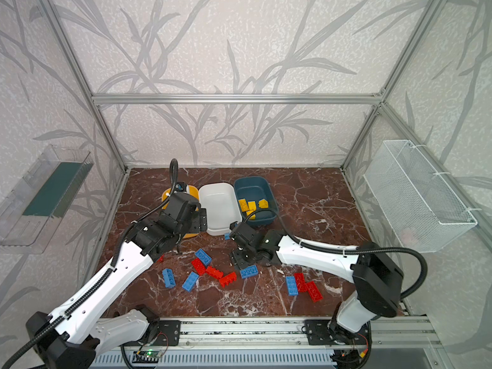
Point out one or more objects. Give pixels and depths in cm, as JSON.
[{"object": "blue brick right group", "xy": [291, 284], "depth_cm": 83.9}, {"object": "aluminium front rail", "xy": [387, 331], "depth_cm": 76.2}, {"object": "red brick", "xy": [315, 294], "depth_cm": 81.3}, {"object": "green circuit board", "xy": [151, 356], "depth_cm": 71.1}, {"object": "red brick", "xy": [227, 280], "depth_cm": 83.6}, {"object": "right base wiring", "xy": [353, 359], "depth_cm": 71.7}]
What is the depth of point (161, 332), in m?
0.74
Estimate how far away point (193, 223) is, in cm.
65.6
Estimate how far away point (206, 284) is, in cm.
85.0
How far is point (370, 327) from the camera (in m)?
0.74
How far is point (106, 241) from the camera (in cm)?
96.6
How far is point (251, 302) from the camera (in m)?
0.81
